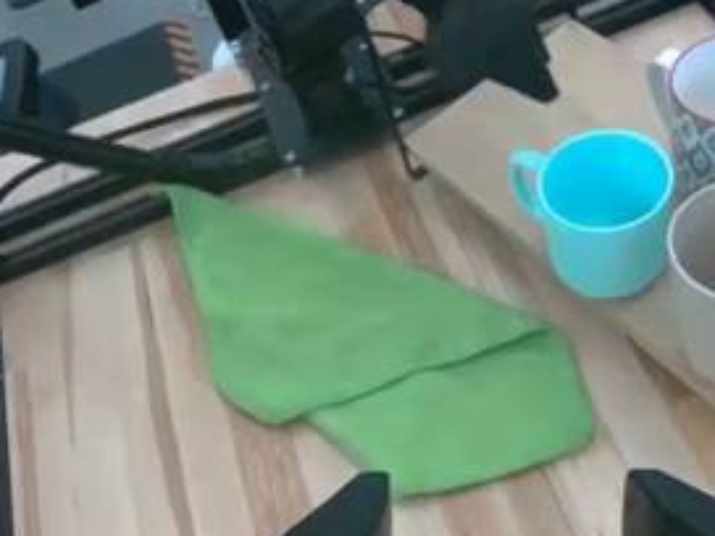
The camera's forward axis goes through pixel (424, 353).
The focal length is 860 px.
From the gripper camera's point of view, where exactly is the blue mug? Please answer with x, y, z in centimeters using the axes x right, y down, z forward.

(11.6, -11.1, 58.5)

